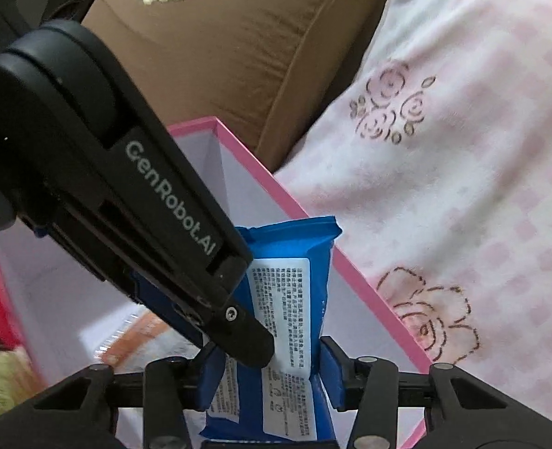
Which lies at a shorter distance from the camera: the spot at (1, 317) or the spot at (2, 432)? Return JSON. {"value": "spot at (2, 432)"}
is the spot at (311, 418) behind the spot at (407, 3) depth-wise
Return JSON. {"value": false}
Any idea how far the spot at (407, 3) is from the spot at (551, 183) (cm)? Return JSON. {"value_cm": 18.5}
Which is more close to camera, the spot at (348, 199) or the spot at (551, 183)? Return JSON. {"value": "spot at (551, 183)"}
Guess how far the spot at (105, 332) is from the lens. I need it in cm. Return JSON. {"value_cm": 24.8}
